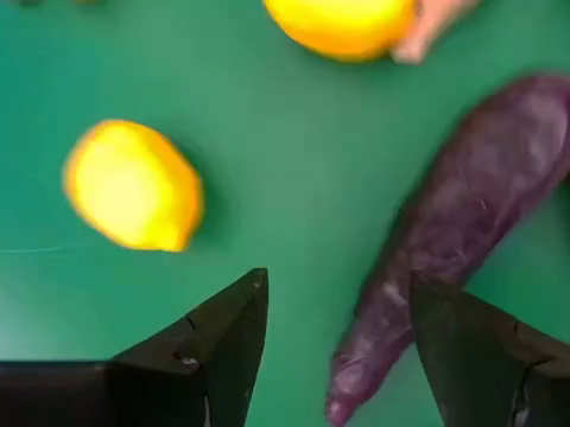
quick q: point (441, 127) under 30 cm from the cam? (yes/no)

yes

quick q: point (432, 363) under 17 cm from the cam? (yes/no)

yes

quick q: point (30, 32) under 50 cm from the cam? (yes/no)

yes

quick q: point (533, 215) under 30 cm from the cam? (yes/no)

yes

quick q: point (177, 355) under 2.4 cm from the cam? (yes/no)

no

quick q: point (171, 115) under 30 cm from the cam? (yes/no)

yes

